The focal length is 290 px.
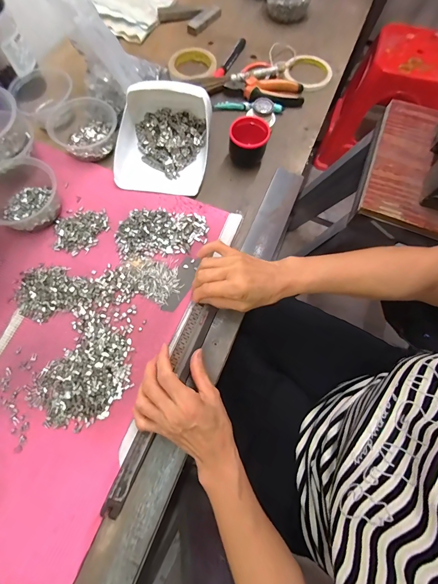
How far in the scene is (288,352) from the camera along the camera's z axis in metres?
0.586

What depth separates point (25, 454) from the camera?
0.349 meters

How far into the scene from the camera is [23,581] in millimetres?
317

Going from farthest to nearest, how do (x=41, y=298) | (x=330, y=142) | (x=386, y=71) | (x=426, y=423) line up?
(x=330, y=142) > (x=386, y=71) > (x=41, y=298) > (x=426, y=423)

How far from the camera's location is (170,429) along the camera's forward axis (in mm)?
335

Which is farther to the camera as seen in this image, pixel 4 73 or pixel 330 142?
pixel 330 142

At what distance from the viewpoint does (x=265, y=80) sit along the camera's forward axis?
1.752ft

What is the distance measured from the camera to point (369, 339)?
0.577 m

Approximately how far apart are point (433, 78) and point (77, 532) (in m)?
1.427

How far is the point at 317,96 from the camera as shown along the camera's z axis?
55.4 cm

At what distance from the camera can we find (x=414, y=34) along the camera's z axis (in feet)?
3.212

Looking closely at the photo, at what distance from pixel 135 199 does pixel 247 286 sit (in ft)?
0.825

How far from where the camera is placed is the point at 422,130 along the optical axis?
586 mm

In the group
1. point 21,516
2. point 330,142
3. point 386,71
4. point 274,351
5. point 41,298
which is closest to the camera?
point 21,516

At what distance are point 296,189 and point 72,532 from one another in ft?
1.799

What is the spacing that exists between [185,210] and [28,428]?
36.7 centimetres

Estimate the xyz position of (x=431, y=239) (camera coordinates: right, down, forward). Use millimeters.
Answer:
(377, -96, 534)

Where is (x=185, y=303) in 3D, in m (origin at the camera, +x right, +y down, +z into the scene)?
(-0.050, 0.015, 0.414)

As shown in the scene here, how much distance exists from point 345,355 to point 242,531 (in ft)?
1.185

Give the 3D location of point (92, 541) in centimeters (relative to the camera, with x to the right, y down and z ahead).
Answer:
(-14.1, 27.3, 33.4)

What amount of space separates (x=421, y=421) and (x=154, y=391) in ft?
0.849

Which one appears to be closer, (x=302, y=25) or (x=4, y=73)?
(x=4, y=73)

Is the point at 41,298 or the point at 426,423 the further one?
the point at 41,298
